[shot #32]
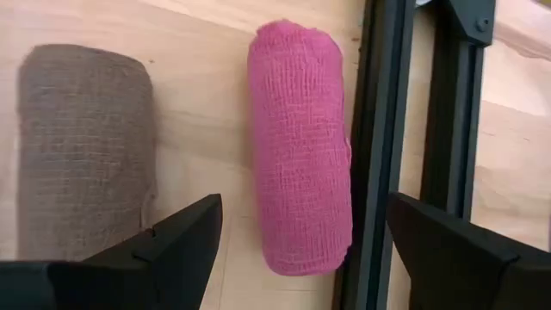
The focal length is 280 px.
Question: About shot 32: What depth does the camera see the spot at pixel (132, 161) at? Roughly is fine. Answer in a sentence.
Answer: I'd say 10 centimeters.

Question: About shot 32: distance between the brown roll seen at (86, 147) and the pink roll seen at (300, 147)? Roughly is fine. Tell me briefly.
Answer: ~7 centimeters

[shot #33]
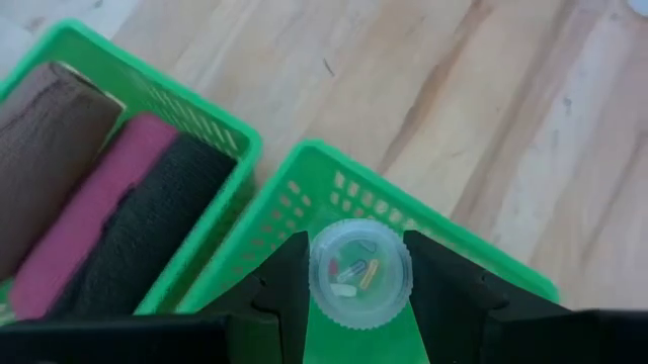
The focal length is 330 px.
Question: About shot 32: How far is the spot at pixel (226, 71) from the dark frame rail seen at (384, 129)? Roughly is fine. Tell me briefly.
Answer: 8 centimeters or so.

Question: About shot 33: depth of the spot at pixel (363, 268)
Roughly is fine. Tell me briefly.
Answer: Around 11 centimeters.

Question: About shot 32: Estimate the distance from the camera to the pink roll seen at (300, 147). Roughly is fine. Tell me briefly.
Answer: Approximately 10 centimeters.

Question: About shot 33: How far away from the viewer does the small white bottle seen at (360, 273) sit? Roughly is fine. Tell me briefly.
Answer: 11 centimeters, roughly.

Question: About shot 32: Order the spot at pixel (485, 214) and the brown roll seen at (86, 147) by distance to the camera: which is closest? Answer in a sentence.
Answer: The nearer one is the brown roll seen at (86, 147).

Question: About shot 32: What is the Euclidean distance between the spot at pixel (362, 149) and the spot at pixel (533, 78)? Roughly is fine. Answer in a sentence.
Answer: I'd say 15 centimeters.

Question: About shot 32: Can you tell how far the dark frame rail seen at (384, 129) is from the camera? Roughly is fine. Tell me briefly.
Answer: Around 14 centimeters.

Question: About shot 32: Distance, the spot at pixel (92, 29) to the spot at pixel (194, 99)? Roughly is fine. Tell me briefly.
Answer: Straight line: 5 centimeters.

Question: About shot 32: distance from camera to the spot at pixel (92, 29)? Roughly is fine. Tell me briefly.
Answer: Looks like 12 centimeters.

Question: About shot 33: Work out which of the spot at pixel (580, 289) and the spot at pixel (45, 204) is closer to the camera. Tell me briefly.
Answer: The spot at pixel (45, 204).

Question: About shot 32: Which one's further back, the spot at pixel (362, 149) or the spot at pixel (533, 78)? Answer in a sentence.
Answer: That would be the spot at pixel (533, 78).

